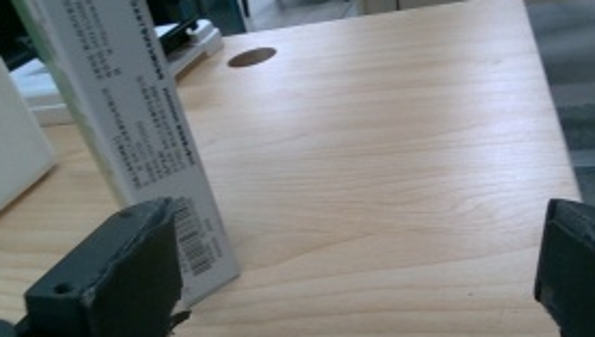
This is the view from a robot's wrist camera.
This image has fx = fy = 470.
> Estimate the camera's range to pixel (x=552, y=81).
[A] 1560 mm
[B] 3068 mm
A
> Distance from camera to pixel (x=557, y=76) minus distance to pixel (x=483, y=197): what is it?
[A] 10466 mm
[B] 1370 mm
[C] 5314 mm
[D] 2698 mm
B
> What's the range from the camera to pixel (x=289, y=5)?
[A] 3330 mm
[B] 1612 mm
A
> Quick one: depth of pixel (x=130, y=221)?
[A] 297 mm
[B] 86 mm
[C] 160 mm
B
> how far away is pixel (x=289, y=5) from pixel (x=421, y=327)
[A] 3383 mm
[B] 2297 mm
A
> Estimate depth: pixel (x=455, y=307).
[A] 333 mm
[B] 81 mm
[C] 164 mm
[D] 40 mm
C
